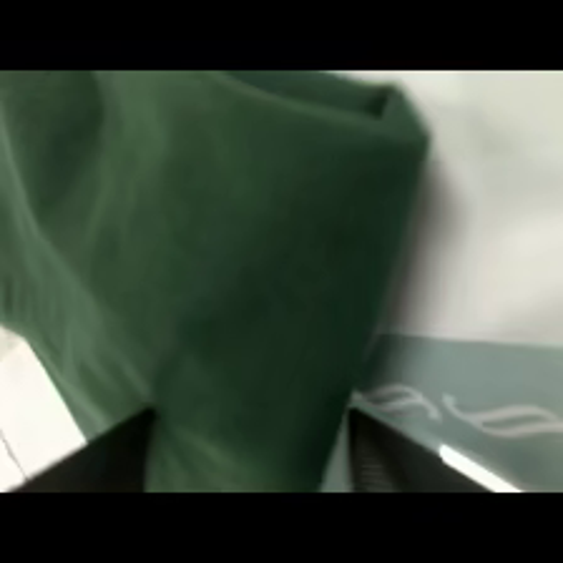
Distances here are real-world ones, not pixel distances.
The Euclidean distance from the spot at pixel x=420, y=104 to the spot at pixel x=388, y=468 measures 9.1 cm.
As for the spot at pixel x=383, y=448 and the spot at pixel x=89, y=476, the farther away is the spot at pixel x=383, y=448.
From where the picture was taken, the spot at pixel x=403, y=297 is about 15.1 cm away.
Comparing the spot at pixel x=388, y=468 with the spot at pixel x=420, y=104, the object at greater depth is the spot at pixel x=388, y=468.
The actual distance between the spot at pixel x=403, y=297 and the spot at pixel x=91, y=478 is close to 9.1 cm.
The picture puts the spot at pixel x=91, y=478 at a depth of 13.8 cm.
